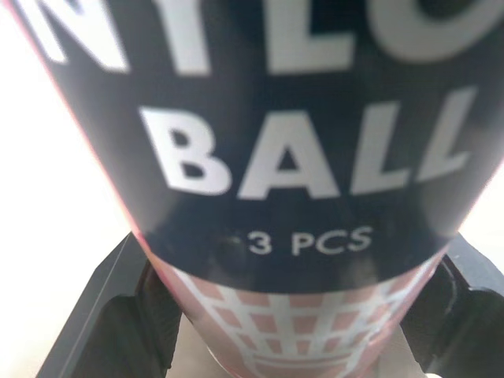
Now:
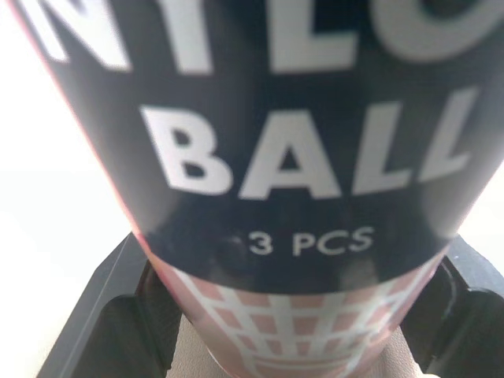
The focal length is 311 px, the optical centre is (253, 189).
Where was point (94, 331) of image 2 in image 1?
on the gripper
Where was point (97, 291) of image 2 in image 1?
on the gripper
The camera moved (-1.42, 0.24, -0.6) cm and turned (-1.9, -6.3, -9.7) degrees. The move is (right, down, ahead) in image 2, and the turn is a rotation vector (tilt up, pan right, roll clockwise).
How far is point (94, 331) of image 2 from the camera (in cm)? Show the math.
In image 1: it moves with the camera, so can't triangulate
Depth by eye ~ 5.4 cm
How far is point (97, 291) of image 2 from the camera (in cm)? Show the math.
In image 1: it moves with the camera, so can't triangulate
Depth by eye ~ 5.9 cm
